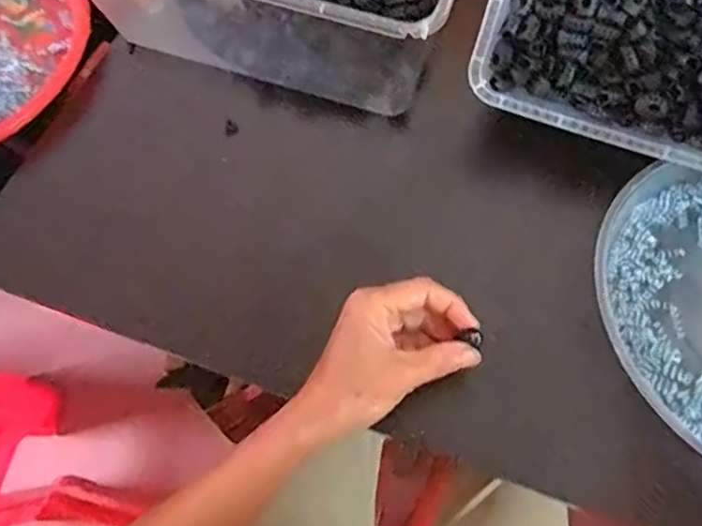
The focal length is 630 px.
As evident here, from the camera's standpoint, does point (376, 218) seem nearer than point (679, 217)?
No

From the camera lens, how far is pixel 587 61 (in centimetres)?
41.9

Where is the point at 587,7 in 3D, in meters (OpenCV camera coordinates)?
(0.168, -0.181, 0.409)

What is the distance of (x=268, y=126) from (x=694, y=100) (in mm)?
326

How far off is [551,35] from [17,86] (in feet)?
1.395

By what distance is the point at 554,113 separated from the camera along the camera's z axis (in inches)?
16.80

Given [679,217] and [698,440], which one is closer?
[698,440]

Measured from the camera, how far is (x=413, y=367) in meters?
0.384

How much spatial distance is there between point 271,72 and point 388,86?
9.6 centimetres

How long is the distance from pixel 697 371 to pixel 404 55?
31.4 cm

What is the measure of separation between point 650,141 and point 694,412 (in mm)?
182

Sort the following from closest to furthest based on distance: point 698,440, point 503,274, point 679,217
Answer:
point 698,440 → point 679,217 → point 503,274

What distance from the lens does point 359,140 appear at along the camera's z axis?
522 millimetres

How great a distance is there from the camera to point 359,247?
0.556m

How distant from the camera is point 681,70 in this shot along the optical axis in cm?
40.9

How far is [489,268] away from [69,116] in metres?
0.396

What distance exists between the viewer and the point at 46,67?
1.730 ft

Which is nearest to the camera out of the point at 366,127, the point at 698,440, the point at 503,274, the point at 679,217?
the point at 698,440

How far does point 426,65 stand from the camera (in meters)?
0.511

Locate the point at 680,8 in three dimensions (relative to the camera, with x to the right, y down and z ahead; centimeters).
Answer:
(23.5, -18.0, 40.4)

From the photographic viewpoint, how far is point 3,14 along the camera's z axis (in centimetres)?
55.5

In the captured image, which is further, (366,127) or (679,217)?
(366,127)

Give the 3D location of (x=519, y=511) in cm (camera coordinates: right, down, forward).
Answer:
(15.1, 21.2, 58.1)
